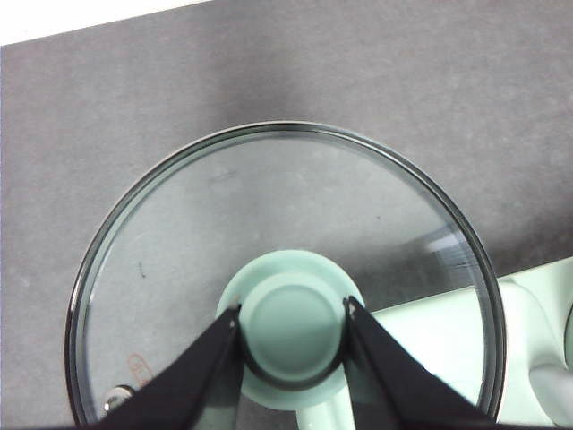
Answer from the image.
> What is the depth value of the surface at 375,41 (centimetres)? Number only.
45
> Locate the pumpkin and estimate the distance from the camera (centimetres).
Not in this picture.
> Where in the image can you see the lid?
269,205
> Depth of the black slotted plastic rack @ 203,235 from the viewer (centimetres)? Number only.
Not in the image.
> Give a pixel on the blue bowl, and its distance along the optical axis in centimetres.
Not in view.
